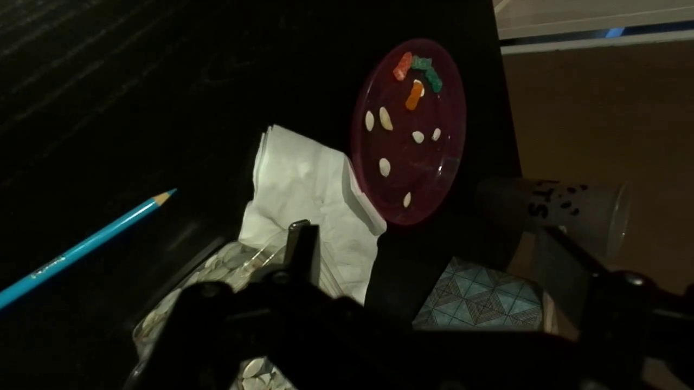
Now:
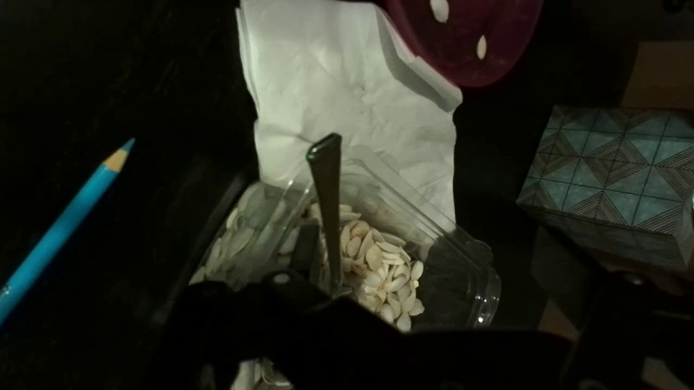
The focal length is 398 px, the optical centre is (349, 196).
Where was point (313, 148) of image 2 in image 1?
[293, 224]
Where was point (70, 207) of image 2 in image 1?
[123, 218]
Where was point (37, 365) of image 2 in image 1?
[42, 322]
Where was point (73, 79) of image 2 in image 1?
[159, 145]
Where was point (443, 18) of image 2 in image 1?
[385, 174]
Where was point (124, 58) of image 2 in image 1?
[191, 141]
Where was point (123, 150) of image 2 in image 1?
[167, 193]
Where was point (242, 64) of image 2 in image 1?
[254, 165]
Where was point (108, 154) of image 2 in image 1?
[156, 193]
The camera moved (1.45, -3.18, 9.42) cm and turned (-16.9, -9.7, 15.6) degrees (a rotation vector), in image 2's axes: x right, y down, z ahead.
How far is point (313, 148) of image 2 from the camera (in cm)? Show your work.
Same point in image 1: (293, 224)
Lens distortion: small
Without the rotation = (293, 224) rotated by (16.9, 9.7, -15.6) degrees = (353, 112)
Shift in x = 353 - 313 = 40 px
Pixels from centre = 353 - 349 = 4 px
Depth = (focal length * move right - pixels from centre * move ahead) / shift = (398 * 1.45 - 4 * 9.42) / 40 = (577.1 - 37.68) / 40 = 539.42 / 40 = 13.5 cm
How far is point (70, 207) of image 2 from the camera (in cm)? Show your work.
Same point in image 1: (123, 218)
Lens distortion: small
Without the rotation = (123, 218) rotated by (16.9, 9.7, -15.6) degrees = (201, 151)
Shift in x = 201 - 70 = 131 px
Pixels from centre = 201 - 349 = -148 px
Depth = (focal length * move right - pixels from centre * move ahead) / shift = (398 * 1.45 - (-148) * 9.42) / 131 = (577.1 - (-1394.16)) / 131 = 1971.26 / 131 = 15.0 cm
